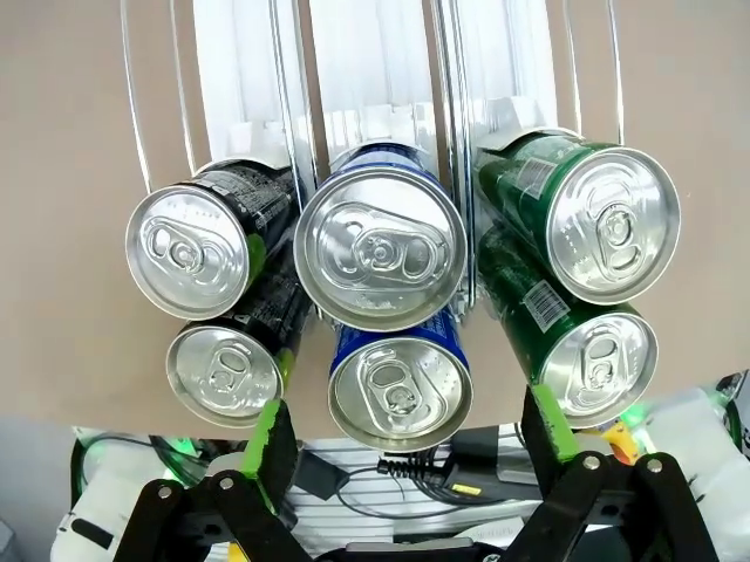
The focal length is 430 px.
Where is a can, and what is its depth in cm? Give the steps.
Pixel: (400, 386)
Opposite edges: (328, 396), (468, 374)
Size in pixels = √((468 - 328)² + (396 - 374)²) = 142 px
Real size ≈ 4.9 cm
Depth = focal length × real size / size in pixels = 430 × 4.9 / 142 = 14.8 cm
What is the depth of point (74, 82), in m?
0.227
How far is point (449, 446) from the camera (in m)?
0.510
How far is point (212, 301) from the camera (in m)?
0.149
